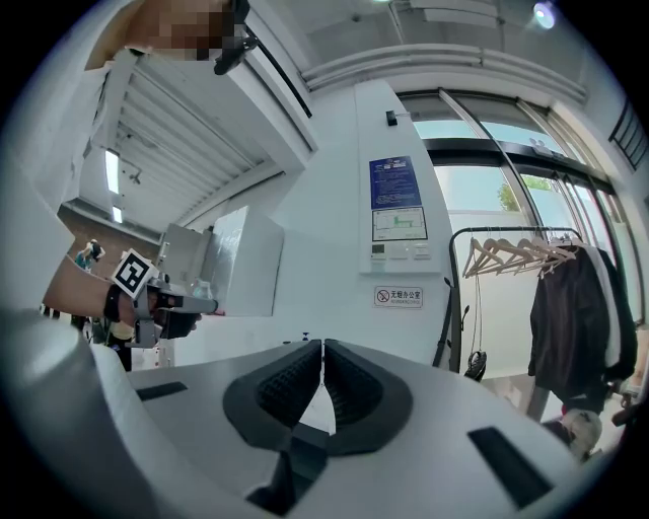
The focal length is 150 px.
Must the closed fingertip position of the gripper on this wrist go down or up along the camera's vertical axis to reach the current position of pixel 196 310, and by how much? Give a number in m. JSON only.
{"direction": "down", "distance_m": 0.033}

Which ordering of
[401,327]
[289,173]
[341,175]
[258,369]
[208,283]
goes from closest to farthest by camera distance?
[258,369] → [401,327] → [208,283] → [341,175] → [289,173]

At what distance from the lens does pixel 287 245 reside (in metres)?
1.154

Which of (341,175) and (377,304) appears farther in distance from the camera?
(341,175)

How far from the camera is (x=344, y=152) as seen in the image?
1234mm

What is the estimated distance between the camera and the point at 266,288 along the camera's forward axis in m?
1.001

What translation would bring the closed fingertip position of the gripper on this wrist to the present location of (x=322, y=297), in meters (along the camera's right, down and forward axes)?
(-0.007, 0.159, 0.814)

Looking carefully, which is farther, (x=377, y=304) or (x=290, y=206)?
(x=290, y=206)

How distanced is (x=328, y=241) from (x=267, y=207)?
2.730ft

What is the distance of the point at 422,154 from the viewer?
877 mm

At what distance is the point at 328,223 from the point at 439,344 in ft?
3.192

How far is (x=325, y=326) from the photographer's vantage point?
33.96 inches

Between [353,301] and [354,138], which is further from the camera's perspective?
[354,138]

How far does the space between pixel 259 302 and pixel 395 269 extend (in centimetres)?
84.8

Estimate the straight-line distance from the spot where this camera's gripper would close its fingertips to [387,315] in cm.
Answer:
75.7

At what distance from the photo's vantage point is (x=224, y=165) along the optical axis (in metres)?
1.576

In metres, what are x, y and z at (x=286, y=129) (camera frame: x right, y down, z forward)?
(-0.347, -1.198, 1.088)

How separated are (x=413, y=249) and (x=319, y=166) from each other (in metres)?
1.132

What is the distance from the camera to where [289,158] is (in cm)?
126.0

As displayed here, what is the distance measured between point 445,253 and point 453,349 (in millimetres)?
459

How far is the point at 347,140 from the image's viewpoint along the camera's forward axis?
1278 millimetres

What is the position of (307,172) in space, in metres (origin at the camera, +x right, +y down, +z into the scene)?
(-0.168, -0.868, 1.340)

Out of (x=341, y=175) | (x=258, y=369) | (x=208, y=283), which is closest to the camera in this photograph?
(x=258, y=369)

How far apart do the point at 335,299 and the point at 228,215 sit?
0.949m

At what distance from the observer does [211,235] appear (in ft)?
3.329

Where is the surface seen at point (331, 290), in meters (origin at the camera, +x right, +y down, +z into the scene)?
(0.035, 0.167, 0.913)

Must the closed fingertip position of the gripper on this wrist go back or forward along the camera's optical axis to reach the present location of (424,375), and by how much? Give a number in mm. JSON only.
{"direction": "back", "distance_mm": 51}
